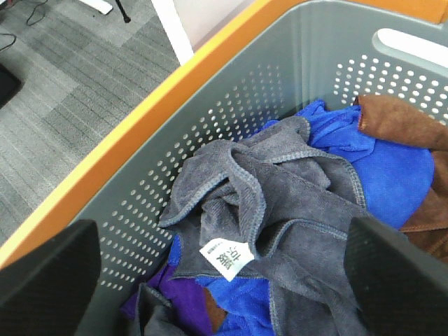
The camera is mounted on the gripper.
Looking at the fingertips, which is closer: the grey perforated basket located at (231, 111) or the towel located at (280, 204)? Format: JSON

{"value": "towel"}

